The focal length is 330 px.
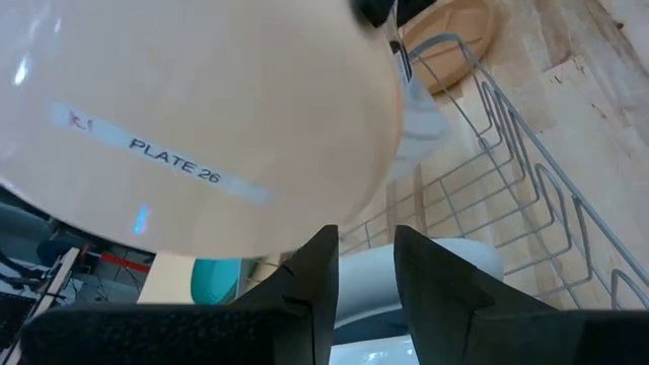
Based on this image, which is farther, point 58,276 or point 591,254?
point 58,276

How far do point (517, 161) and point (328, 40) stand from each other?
330 millimetres

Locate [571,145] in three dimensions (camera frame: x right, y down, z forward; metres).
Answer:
(0.245, -0.041, 0.326)

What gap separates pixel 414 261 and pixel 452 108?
16.93 inches

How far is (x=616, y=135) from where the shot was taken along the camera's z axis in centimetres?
30.3

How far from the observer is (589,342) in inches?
1.36

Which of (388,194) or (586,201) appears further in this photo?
(388,194)

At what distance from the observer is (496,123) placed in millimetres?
401

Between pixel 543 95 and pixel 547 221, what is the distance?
157mm

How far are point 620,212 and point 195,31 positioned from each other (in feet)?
1.126

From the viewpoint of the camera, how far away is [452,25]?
0.546m

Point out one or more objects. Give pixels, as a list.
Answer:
- pale plate (194,121)

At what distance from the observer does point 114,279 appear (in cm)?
312.9

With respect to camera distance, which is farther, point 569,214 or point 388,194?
point 388,194

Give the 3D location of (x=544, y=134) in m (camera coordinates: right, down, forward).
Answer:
(0.234, -0.056, 0.352)

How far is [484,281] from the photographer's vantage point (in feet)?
0.220

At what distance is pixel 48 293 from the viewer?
7.243ft

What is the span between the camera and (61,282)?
2255 mm
